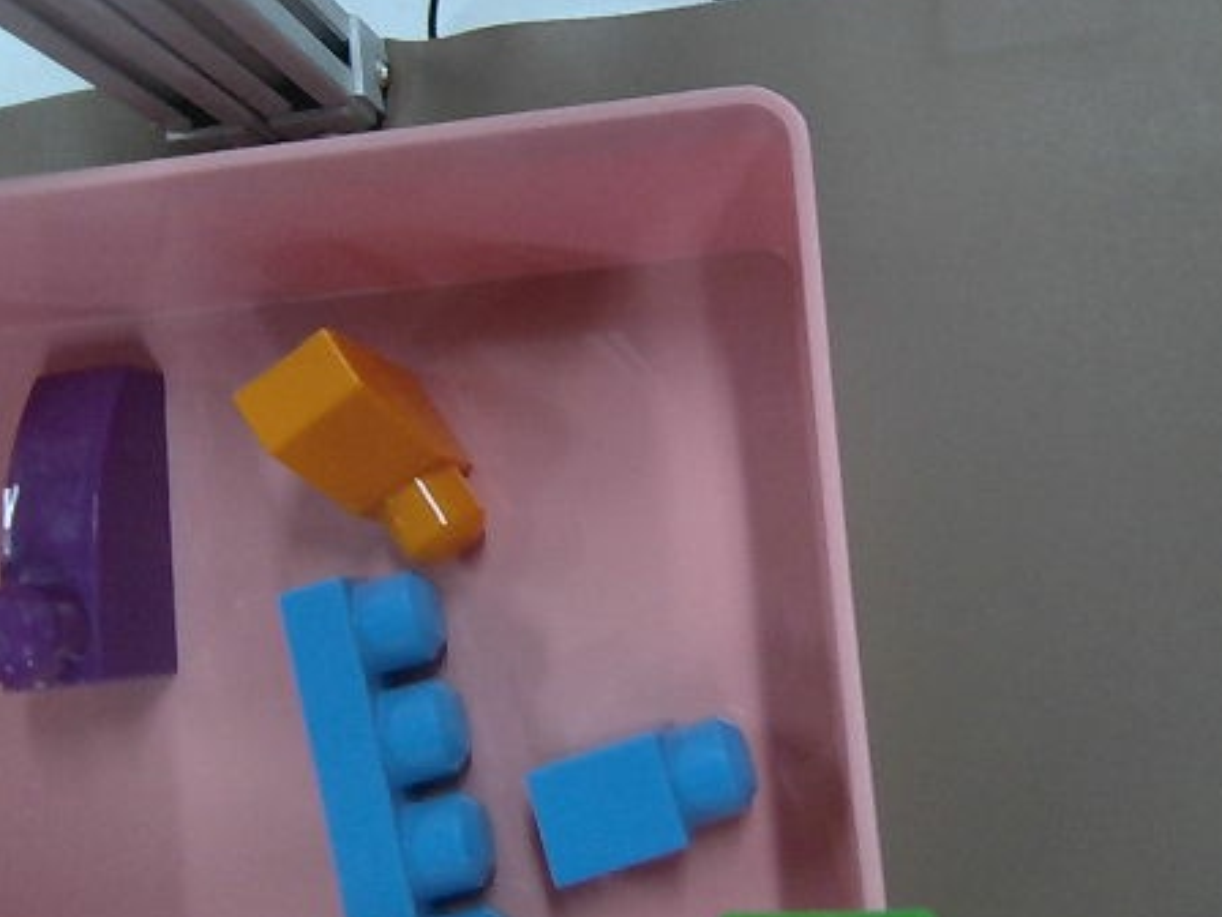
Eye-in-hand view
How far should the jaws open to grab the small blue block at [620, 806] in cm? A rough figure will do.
about 3cm
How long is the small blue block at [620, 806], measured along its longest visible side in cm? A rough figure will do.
about 6cm
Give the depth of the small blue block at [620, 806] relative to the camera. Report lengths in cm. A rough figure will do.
about 34cm
